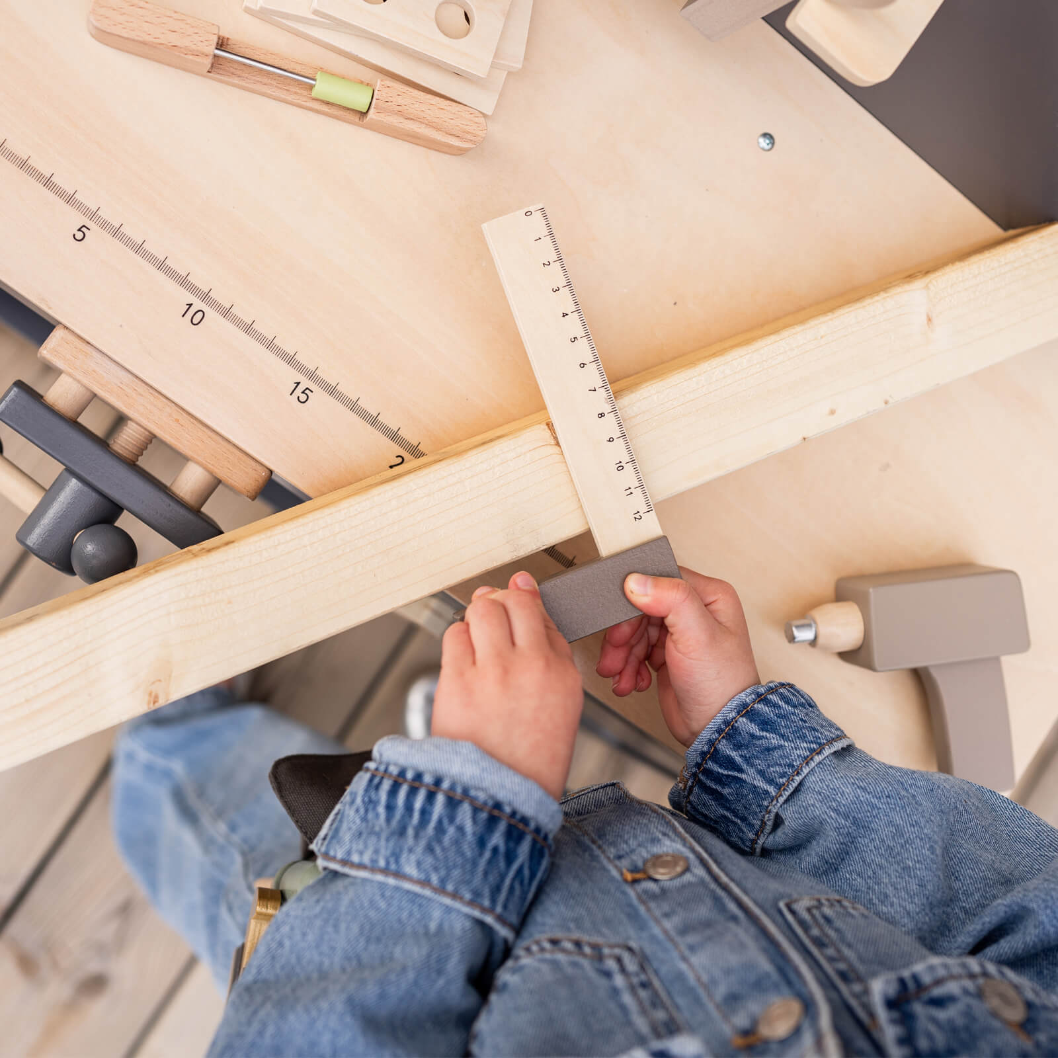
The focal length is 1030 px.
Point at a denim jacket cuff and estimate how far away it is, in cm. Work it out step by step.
Pixel: (446, 828)
Endpoints: (342, 800), (549, 857)
Span in pixels = √((549 - 342)² + (857 - 800)²) = 215 px
True span ≈ 7.2 cm
Depth = focal length × true span / span in pixels = 1030 × 7.2 / 215 = 34.5 cm
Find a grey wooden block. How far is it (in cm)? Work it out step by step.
Pixel: (603, 588)
Endpoints: (551, 618), (671, 549)
Span in pixels = √((671 - 551)² + (618 - 549)²) = 138 px
True span ≈ 5.1 cm
Depth = focal length × true span / span in pixels = 1030 × 5.1 / 138 = 38.1 cm
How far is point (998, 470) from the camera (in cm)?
47.3
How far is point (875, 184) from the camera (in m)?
0.452
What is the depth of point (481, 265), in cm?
41.5
